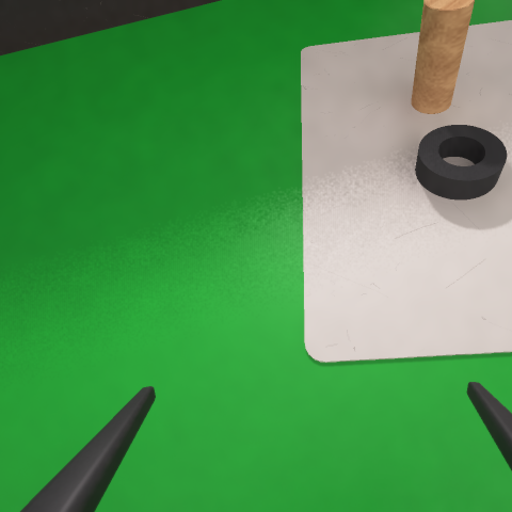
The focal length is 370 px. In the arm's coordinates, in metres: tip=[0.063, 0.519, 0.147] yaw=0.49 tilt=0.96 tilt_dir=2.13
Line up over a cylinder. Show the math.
Cylinder: pixel (440, 53)
Where the gripper would land if it went straight down: (327, 431)
Offset right in the image ≈ 0.100 m
Offset up in the image ≈ 0.248 m
Image right, in the arm's axes = (cos(yaw), sin(yaw)) = (cos(0.49), sin(0.49)) = (0.882, 0.471)
Image up, in the arm's axes = (-sin(yaw), cos(yaw)) = (-0.471, 0.882)
Move = offset right × image right + offset up × image up = 0.100 × (0.882, 0.471) + 0.248 × (-0.471, 0.882) = (-0.029, 0.266) m
Target = tip + move = (0.063, 0.519) + (-0.029, 0.266) = (0.034, 0.785) m
Distance to move = √((-0.029)² + 0.266²) = 0.268 m
Lined up before the move (within 0.02 m)? 0.268 ≥ 0.02, so no
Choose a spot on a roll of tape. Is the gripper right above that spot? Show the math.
Roll of tape: pixel (467, 148)
Where the gripper would land if it went straight down: (327, 431)
Offset right in the image ≈ 0.115 m
Offset up in the image ≈ 0.189 m
Image right, in the arm's axes = (cos(yaw), sin(yaw)) = (cos(0.49), sin(0.49)) = (0.882, 0.471)
Image up, in the arm's axes = (-sin(yaw), cos(yaw)) = (-0.471, 0.882)
Move = offset right × image right + offset up × image up = 0.115 × (0.882, 0.471) + 0.189 × (-0.471, 0.882) = (0.012, 0.221) m
Target = tip + move = (0.063, 0.519) + (0.012, 0.221) = (0.075, 0.740) m
Distance to move = √(0.012² + 0.221²) = 0.221 m
Lined up (within 0.02 m)? 0.221 ≥ 0.02, so no
